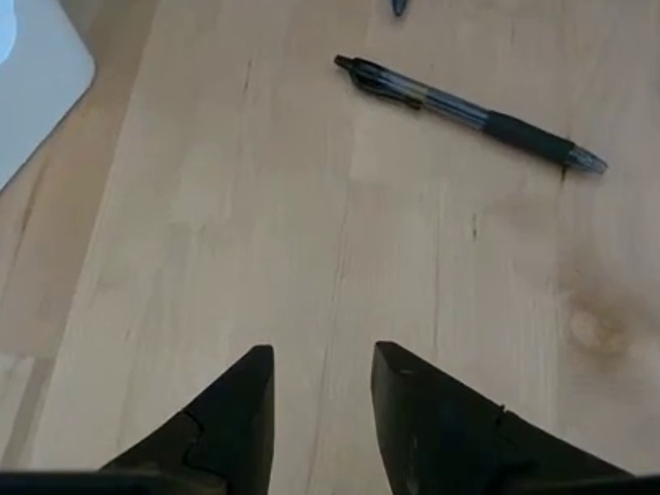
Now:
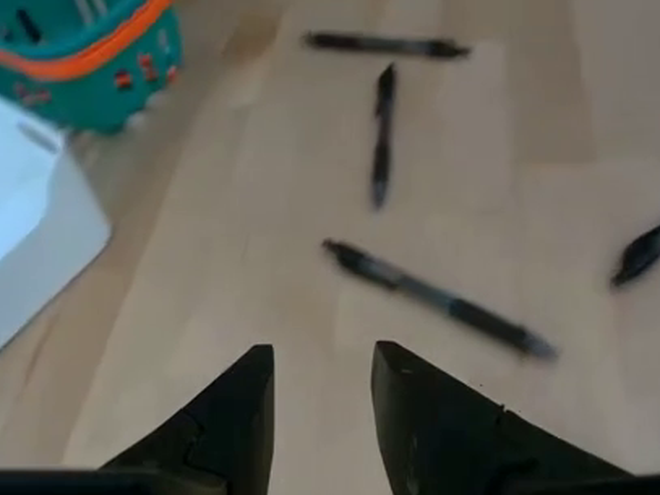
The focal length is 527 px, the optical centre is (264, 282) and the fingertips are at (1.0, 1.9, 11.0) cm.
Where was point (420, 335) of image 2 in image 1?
[446, 161]
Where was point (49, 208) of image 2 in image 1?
[20, 37]
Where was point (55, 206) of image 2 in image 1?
[27, 34]
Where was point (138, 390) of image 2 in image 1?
[140, 241]
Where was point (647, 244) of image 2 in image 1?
out of view
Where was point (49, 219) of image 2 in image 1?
[22, 52]
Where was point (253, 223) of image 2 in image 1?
[253, 45]
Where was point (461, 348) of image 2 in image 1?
[494, 169]
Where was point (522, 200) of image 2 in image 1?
out of view
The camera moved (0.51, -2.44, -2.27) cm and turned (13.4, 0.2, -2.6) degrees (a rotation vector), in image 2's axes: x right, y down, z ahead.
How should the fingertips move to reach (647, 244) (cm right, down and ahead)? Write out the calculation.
Match in image 1: out of view, so can't triangulate
Estimated depth ~ 26.9 cm
Right of the camera ~ 19.8 cm
Down from the camera ~ -2.0 cm
From the fingertips = (right, down, depth) - fingertips = (19.8, -2.0, 26.9) - (1.0, 1.9, 11.0) = (18.8, -3.9, 15.9) cm
Between the fingers? no
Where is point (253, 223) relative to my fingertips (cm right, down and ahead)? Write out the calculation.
Match in image 1: (253, 45)
Lens distortion: small
Corrected for the turn = (253, 45) rotated by (-13.4, -0.2, 2.6) degrees = (259, 181)
Disparity in y = 181 - 223 = -42 px
Pixels from centre = 181 - 282 = -101 px
Depth = (focal length * move down - pixels from centre * move ahead) / disparity = (527 * (-2.44) - (-101) * (-2.27)) / (-42) = (-1285.88 - 229.27) / (-42) = -1515.15 / (-42) = 36.1 cm
Right of the camera = (x - centre x) * depth / focal length = (253 - 264) * 36.1 / 527 = -0.8 cm
Down from the camera = (y - centre y) * depth / focal length = (223 - 282) * 36.1 / 527 = -4.0 cm
From the fingertips = (right, down, depth) - fingertips = (-0.8, -4.0, 36.1) - (1.0, 1.9, 11.0) = (-1.8, -5.9, 25.1) cm
Between the fingers? no
